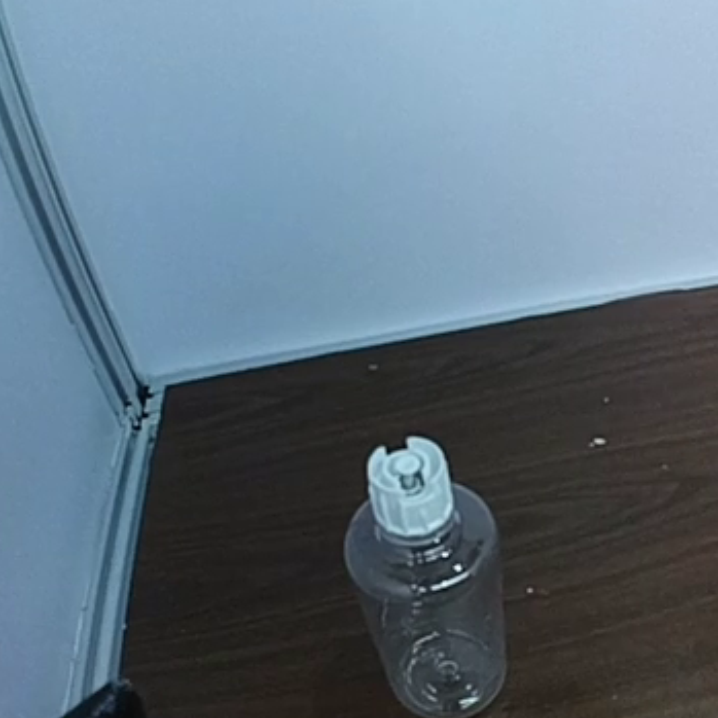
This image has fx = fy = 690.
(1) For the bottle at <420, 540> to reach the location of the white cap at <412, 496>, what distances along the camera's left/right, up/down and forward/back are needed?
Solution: 0.3 cm left, 1.9 cm up, 0.9 cm back
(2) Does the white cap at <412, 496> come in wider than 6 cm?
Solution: no
